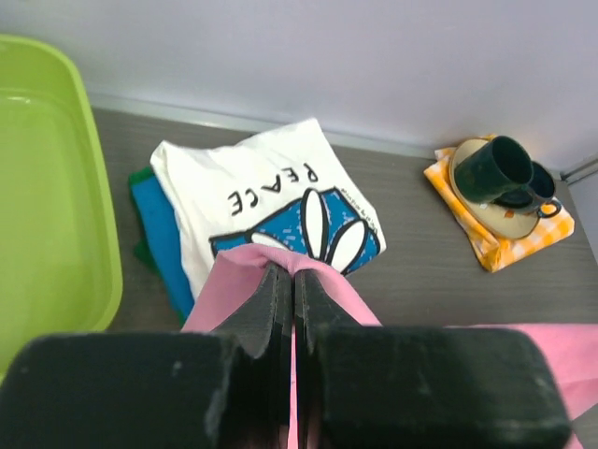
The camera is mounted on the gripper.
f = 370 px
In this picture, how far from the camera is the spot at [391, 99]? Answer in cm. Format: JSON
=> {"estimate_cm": 55.6}
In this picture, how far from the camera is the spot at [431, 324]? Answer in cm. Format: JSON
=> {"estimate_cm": 52.6}
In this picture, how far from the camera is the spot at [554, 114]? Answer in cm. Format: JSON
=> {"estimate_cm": 61.7}
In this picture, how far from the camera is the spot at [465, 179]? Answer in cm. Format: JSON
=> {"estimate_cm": 60.2}
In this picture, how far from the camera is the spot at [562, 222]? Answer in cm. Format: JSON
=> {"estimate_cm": 66.3}
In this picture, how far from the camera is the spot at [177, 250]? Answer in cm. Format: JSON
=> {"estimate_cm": 38.4}
